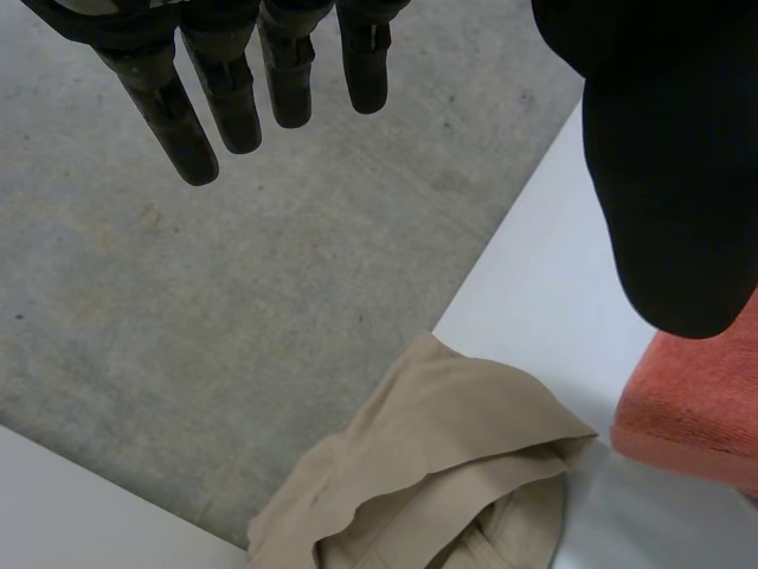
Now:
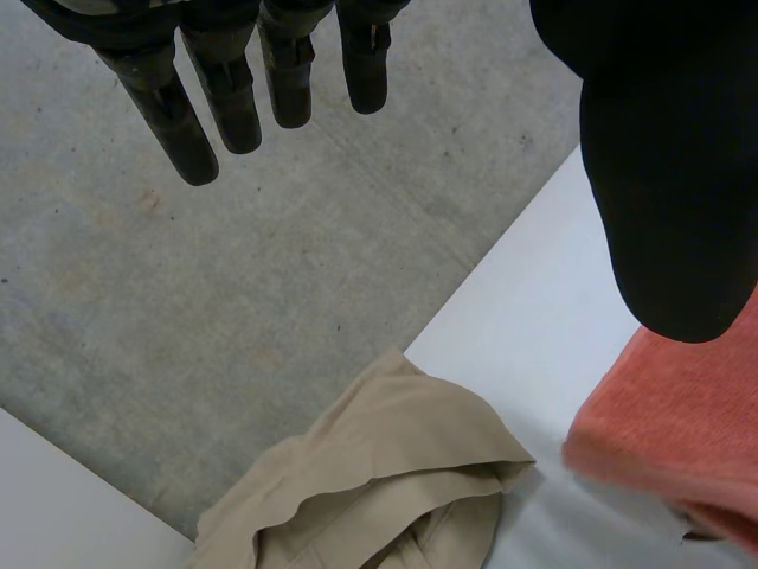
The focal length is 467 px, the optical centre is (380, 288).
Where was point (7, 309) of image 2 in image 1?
[27, 345]
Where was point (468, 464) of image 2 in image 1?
[527, 446]
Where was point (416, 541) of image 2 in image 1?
[482, 532]
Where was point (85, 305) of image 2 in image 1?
[103, 330]
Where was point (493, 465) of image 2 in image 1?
[553, 444]
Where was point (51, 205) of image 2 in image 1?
[54, 234]
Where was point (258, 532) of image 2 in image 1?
[317, 543]
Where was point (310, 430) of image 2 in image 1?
[350, 428]
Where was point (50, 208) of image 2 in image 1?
[53, 236]
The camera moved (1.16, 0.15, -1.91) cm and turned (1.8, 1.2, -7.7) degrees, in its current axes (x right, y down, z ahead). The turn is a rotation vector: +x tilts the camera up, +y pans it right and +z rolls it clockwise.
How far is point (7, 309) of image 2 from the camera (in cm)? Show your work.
In image 1: (27, 345)
Lens distortion: small
With the camera's turn undone = (27, 345) rotated by (-1.8, -1.2, 7.7) degrees = (5, 311)
Disparity in x = 5 − 7 = -2 px, too small to triangulate
Depth by eye ≈ 59.3 cm
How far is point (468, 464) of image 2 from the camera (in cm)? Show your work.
In image 1: (527, 446)
Lens distortion: small
With the camera's turn undone = (527, 446) rotated by (-1.8, -1.2, 7.7) degrees = (494, 479)
Disparity in x = 494 − 468 = 26 px
Pixels from centre = 494 − 380 = 114 px
Depth = (focal length × move right − pixels from centre × move ahead) / disparity = (467 × 1.16 − 114 × (-1.91)) / 26 = (541.72 − (-217.74)) / 26 = 759.46 / 26 = 29.2 cm
